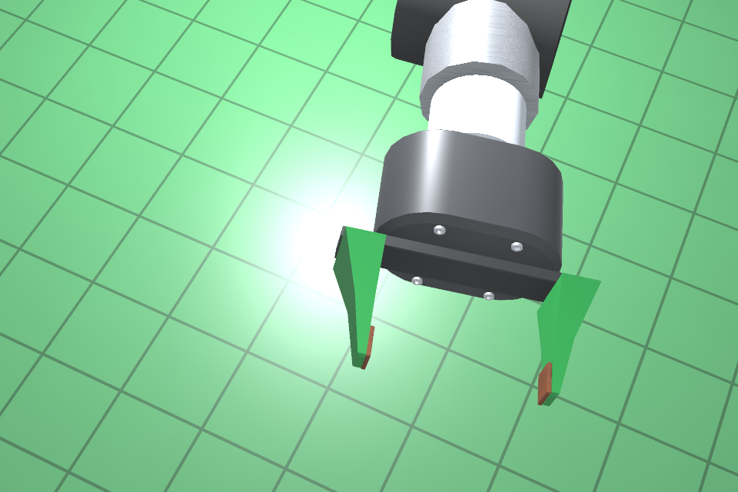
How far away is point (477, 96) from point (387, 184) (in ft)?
0.211

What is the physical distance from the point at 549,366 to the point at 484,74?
0.148m

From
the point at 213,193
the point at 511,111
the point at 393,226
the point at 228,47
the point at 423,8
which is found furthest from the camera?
the point at 228,47

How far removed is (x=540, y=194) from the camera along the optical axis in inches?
17.47

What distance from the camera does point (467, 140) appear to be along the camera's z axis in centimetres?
45.0

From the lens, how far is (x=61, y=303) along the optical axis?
57.8cm

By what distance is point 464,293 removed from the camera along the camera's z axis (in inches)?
18.40

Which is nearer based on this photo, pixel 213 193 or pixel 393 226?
pixel 393 226

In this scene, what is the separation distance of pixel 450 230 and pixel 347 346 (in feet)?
0.529

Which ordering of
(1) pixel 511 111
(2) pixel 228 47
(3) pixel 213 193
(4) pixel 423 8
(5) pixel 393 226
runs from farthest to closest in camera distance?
1. (2) pixel 228 47
2. (3) pixel 213 193
3. (4) pixel 423 8
4. (1) pixel 511 111
5. (5) pixel 393 226

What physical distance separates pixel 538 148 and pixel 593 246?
77 mm

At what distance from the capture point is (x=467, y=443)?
543 millimetres

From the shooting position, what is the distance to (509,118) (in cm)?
47.1

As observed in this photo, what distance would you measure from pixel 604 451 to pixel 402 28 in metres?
0.248

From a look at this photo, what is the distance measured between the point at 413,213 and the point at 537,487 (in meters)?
0.188

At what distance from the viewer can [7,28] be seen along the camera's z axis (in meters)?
0.682

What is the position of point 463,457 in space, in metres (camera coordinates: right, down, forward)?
(0.050, 0.112, 0.539)

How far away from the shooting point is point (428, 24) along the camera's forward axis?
1.689 ft

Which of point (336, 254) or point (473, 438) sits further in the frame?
point (473, 438)

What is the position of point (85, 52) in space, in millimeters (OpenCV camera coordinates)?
(-188, -128, 673)

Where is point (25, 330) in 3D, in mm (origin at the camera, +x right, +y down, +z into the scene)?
(-192, 48, 568)

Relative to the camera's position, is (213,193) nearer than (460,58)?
No

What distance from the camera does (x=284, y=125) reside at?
64.8 centimetres
